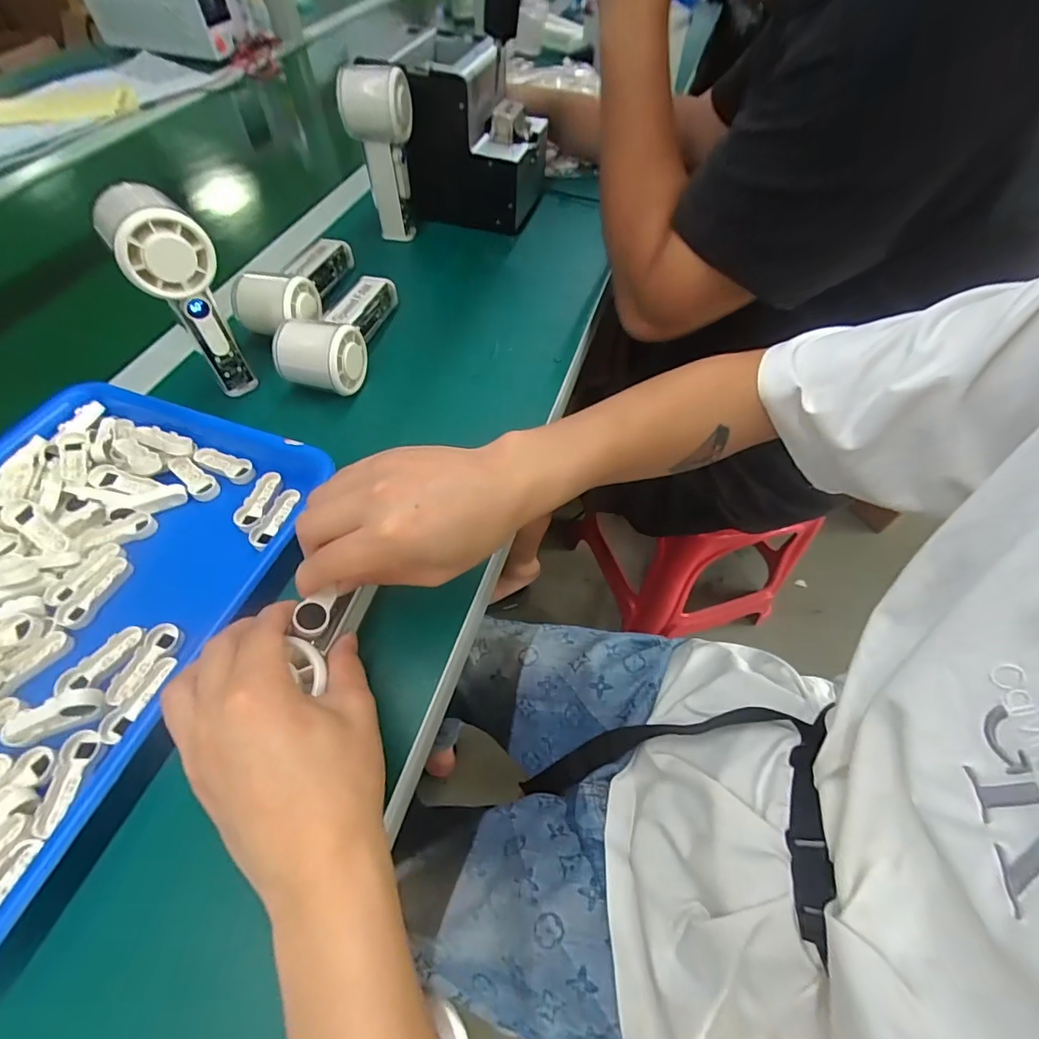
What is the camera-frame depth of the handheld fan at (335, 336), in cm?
45.2
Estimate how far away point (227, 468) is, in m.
0.384
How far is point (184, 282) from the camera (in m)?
0.355
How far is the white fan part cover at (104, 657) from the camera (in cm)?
29.8
